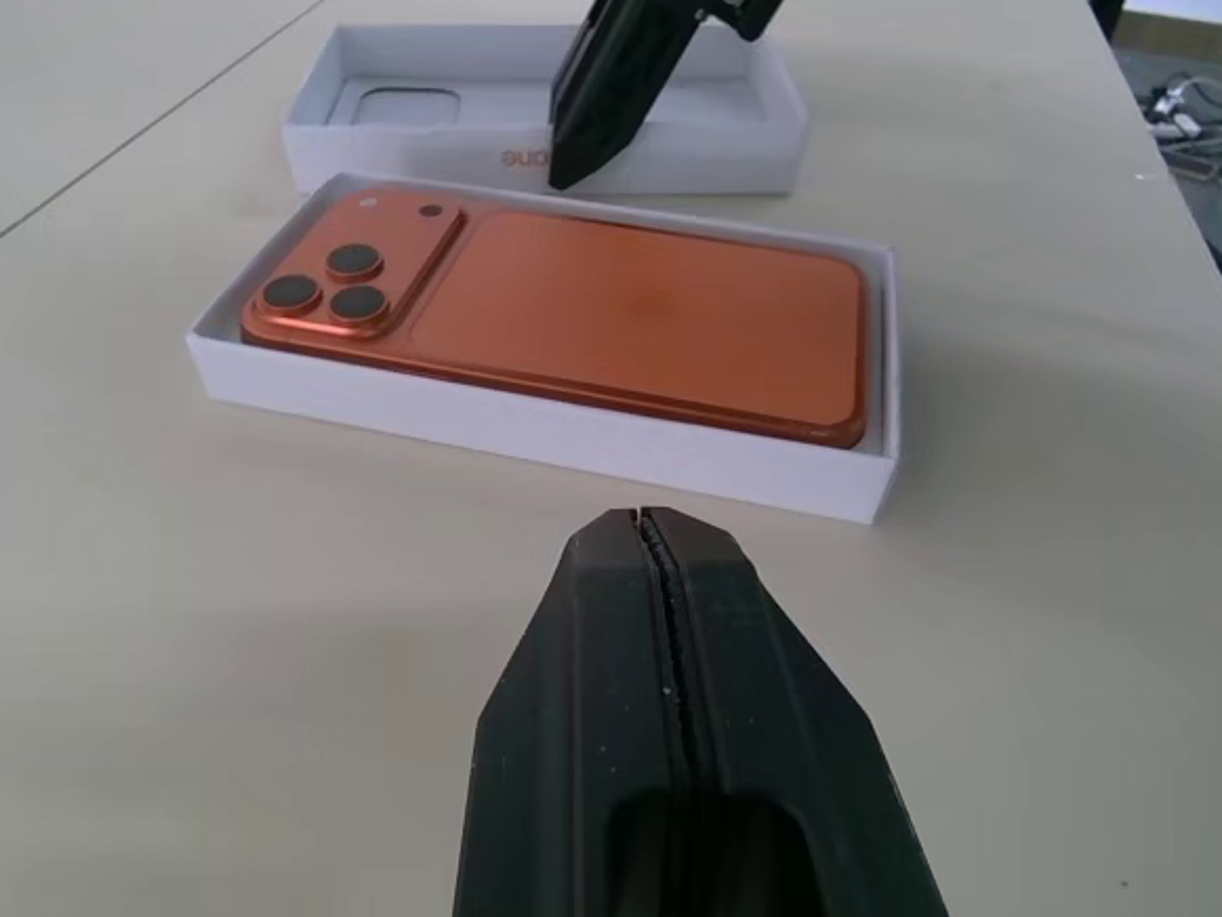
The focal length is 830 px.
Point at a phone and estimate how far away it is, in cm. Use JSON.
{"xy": [787, 333], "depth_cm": 20.6}
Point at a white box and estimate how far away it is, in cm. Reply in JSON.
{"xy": [745, 467], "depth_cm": 19.0}
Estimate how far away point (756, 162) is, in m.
0.290
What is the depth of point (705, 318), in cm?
21.0
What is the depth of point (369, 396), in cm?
20.7
